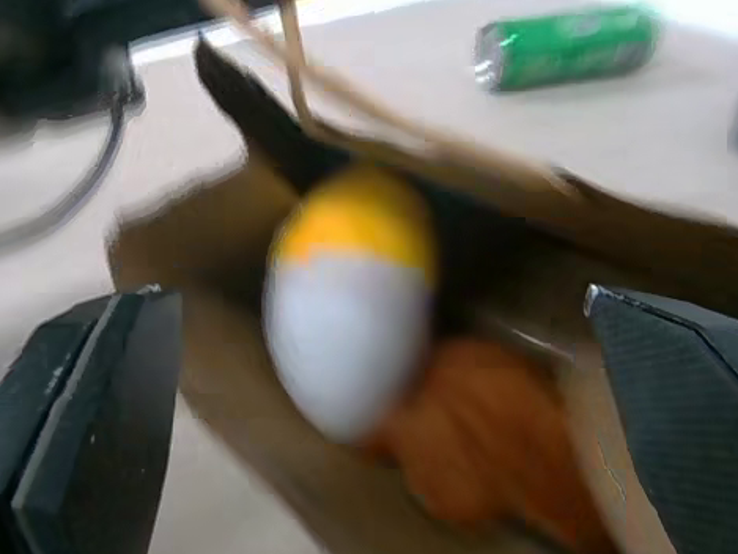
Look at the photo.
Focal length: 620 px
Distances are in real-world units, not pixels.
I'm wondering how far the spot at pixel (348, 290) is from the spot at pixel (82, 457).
~13.2 cm
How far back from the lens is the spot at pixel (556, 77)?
50.4 cm from the camera.
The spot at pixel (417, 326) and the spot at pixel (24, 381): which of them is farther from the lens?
The spot at pixel (417, 326), I'd say.
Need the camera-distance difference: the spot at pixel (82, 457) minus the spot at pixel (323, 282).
Just about -13.1 cm.
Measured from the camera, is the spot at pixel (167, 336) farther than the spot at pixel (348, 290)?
No.
